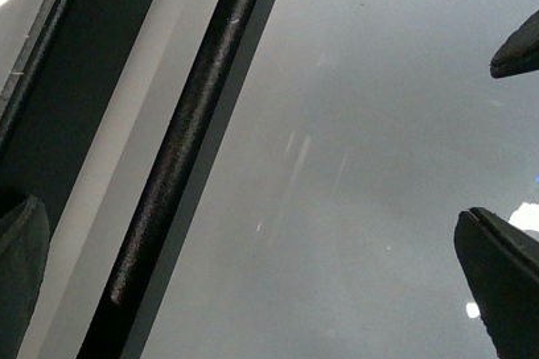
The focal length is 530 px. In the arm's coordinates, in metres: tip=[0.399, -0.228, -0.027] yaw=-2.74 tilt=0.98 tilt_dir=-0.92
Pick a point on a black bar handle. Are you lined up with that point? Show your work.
Black bar handle: at (206, 95)
Going straight down, the gripper lands at: (322, 296)
Gap right in the picture ≈ 0.000 m
Gap up in the picture ≈ 0.018 m
Picture right, in the arm's axes = (cos(yaw), sin(yaw)) = (cos(-2.74), sin(-2.74)) = (-0.920, -0.391)
Picture up, in the arm's axes = (-sin(yaw), cos(yaw)) = (0.391, -0.920)
Move = gap right × picture right + gap up × picture up = 0.000 × (-0.920, -0.391) + 0.018 × (0.391, -0.920) = (0.007, -0.017) m
Target = tip + move = (0.399, -0.228) + (0.007, -0.017) = (0.406, -0.245) m
Length of the move = √(0.007² + (-0.017)²) = 0.018 m
Lined up (within 0.02 m)? 0.018 < 0.02, so yes
